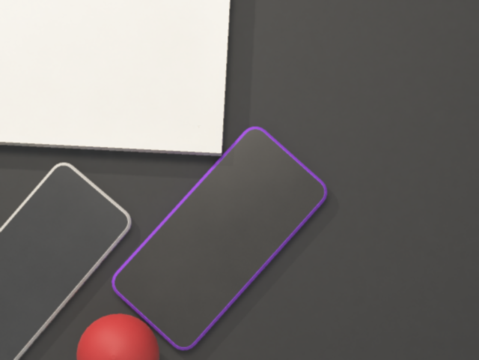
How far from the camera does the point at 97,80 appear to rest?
806 mm

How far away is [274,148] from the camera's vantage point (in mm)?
795

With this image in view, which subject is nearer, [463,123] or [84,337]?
[84,337]

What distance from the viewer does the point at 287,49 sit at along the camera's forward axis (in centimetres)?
81.1

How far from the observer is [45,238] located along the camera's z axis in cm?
78.8

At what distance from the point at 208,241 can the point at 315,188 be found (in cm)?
8.6

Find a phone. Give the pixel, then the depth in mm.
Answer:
(219,238), 788 mm

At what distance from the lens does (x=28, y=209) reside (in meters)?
0.79

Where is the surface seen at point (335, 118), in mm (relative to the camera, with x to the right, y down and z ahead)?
(70, -45, 805)

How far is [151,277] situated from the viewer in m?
0.79

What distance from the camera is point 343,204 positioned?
798mm

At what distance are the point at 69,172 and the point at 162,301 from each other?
11.5 cm

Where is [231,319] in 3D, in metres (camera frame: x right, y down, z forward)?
(-0.006, 0.100, 0.789)

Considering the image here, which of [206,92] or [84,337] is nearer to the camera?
[84,337]

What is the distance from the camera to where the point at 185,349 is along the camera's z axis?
0.78 metres

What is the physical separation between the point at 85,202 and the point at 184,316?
10.8cm

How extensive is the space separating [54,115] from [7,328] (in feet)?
0.51
